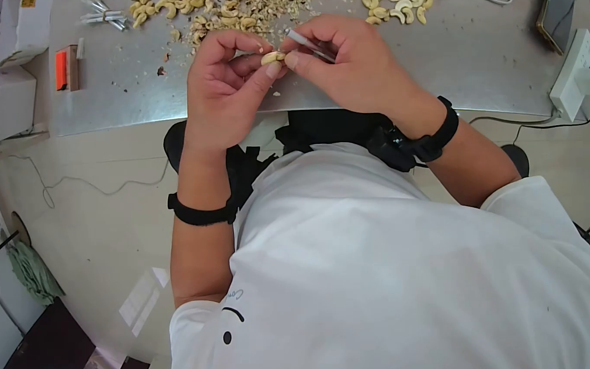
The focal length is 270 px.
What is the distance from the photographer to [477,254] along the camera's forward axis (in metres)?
0.17

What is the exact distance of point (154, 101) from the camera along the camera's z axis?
13.85 inches

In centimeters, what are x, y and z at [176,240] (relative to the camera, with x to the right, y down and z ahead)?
(-15.6, 7.5, 32.1)

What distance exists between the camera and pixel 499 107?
1.019 ft

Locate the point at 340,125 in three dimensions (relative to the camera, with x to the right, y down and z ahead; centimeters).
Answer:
(7.6, -9.9, 43.7)

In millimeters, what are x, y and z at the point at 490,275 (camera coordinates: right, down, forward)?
(142, 71, 149)

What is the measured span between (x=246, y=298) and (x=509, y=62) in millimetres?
477

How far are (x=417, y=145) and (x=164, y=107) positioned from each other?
35.1 cm

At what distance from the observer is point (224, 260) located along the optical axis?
1.057 ft

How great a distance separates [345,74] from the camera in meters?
0.22

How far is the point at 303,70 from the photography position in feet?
0.78

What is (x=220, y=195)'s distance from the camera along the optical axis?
318mm

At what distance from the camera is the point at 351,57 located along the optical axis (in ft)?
0.69

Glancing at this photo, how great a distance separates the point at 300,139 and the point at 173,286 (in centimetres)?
30.8

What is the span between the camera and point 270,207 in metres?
0.32
